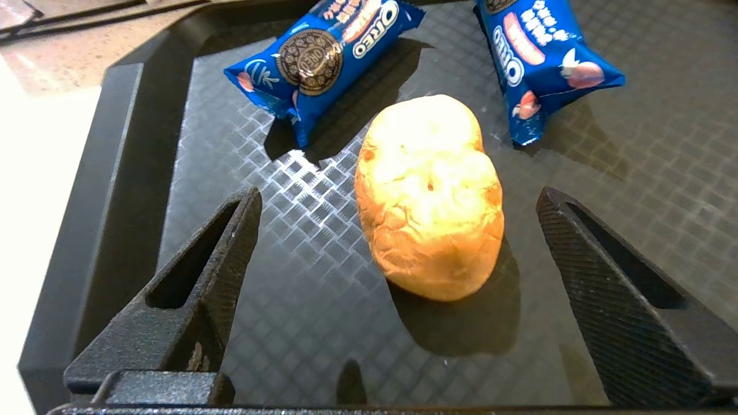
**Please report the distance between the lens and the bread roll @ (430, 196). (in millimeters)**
Approx. 140 mm

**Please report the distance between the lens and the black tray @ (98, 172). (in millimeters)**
Approx. 194 mm

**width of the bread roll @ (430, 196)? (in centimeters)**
Approx. 5.8 cm

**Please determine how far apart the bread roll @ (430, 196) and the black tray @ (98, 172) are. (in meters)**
Approx. 0.176 m

